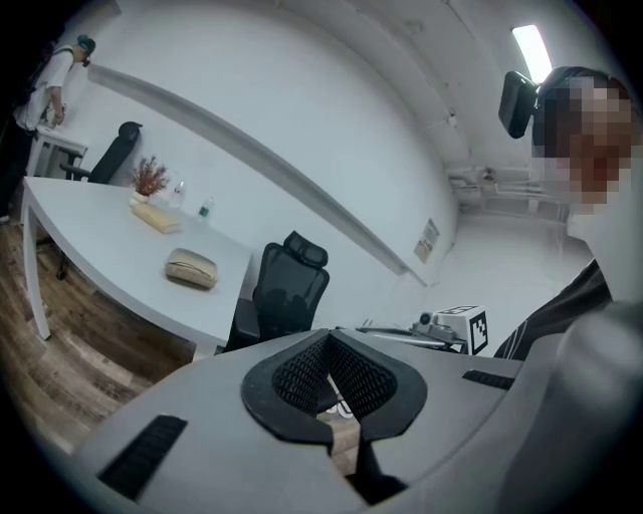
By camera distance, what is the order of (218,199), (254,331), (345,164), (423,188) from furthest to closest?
(423,188) → (345,164) → (218,199) → (254,331)

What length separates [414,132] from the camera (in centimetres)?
134.7

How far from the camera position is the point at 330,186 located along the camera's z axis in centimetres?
116.1

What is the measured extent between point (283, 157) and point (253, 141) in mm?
259

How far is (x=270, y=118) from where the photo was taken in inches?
33.48

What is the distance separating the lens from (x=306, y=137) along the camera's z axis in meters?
0.990

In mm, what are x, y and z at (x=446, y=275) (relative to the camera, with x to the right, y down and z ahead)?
(1945, 305, 2013)

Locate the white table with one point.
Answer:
[100, 250]

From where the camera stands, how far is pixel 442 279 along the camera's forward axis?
2.036 meters

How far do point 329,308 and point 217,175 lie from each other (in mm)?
1635

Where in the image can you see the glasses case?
(192, 268)

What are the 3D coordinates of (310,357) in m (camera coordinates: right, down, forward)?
(-0.008, 0.063, 0.083)

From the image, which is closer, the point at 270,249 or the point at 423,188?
the point at 270,249

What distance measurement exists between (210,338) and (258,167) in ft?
3.965

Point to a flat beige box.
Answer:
(153,216)

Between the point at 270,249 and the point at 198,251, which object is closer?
the point at 198,251

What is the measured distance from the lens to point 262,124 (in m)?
0.844

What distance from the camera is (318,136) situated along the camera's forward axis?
3.348 ft

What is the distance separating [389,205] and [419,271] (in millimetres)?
1123

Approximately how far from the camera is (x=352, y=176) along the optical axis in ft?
3.975
